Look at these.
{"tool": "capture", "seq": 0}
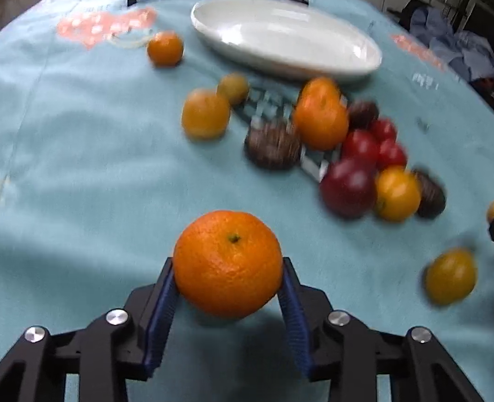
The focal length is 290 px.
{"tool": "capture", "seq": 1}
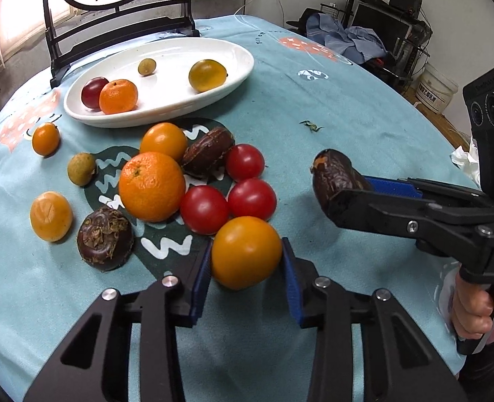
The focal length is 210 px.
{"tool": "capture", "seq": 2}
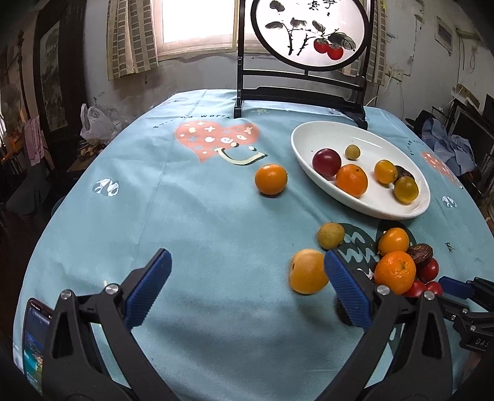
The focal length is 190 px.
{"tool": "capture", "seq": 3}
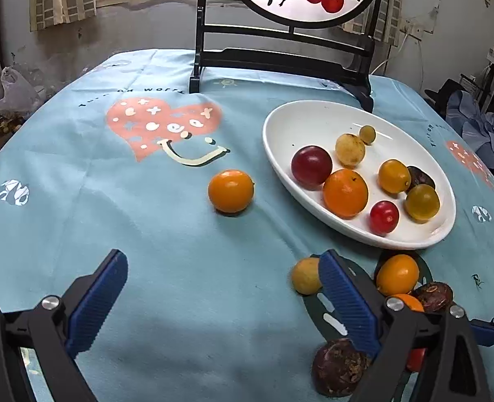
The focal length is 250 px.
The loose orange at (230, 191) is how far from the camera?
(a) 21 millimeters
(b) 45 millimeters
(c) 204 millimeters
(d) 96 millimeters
c
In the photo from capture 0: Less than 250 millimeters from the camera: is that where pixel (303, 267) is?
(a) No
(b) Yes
b
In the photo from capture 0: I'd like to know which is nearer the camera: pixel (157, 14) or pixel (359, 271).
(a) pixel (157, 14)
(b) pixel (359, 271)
b
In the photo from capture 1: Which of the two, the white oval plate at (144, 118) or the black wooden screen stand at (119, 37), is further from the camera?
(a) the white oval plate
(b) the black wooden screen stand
b
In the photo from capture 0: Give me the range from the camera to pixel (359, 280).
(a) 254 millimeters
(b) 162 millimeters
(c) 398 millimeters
b
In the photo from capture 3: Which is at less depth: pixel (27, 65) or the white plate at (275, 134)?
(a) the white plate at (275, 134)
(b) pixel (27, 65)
a
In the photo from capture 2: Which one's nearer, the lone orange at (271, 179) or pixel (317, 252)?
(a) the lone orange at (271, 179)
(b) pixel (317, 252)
b
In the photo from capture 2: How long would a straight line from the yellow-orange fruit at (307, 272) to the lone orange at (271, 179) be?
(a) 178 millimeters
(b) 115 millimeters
b
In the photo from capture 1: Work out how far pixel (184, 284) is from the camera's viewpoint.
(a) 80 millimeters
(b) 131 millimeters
a
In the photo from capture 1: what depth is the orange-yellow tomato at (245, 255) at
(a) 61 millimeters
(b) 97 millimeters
b
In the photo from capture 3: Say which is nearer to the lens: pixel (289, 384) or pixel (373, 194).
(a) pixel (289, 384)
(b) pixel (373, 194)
a
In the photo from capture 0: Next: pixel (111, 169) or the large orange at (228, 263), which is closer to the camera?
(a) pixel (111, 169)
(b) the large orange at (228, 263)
b
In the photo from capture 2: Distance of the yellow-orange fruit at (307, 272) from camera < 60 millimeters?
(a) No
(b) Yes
a
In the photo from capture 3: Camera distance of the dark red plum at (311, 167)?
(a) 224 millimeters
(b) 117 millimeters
a
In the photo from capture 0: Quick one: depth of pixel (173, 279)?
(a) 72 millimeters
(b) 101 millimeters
b
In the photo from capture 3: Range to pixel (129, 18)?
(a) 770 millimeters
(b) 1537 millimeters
a
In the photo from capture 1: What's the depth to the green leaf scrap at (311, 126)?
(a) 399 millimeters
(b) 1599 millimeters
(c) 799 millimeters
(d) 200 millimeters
d
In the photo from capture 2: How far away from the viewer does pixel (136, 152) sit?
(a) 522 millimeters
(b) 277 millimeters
b
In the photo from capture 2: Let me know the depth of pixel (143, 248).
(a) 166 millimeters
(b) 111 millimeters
a
